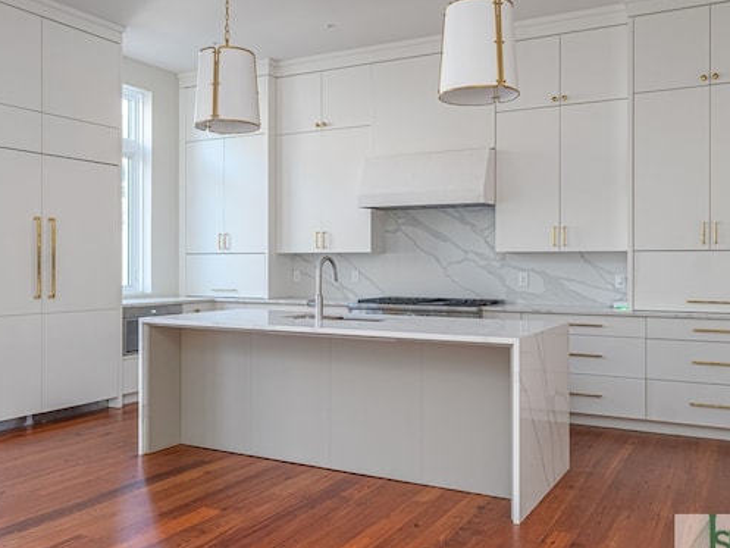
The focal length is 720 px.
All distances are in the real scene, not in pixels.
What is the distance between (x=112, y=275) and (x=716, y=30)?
4315 mm

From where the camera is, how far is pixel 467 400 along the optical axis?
3347 millimetres

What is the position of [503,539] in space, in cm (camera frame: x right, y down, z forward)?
(53, 102, 278)

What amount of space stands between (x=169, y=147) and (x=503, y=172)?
3.03 meters

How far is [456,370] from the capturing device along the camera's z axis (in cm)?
338

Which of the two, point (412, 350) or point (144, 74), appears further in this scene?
point (144, 74)

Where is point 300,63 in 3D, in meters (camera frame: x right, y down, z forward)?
(-0.54, -1.75, 6.00)

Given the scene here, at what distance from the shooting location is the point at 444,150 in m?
5.39

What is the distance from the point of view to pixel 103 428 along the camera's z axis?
4.62m

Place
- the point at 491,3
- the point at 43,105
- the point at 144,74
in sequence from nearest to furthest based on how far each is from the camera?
the point at 491,3 → the point at 43,105 → the point at 144,74

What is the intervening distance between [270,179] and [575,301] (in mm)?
2645

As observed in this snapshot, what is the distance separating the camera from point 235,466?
374 cm

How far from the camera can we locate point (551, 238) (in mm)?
5042

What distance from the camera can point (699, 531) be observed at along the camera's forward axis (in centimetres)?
273

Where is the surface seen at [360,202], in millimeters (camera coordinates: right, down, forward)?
(-34, -552, 5536)

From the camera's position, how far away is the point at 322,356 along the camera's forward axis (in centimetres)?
372

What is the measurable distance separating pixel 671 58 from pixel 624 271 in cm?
145

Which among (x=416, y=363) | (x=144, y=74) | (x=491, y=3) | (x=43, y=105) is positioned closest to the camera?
(x=491, y=3)

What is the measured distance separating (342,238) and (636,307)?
91.3 inches

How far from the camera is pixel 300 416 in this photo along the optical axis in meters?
3.79

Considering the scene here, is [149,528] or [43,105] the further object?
[43,105]

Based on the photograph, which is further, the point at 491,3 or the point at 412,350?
the point at 412,350

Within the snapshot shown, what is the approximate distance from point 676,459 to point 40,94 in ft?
14.5
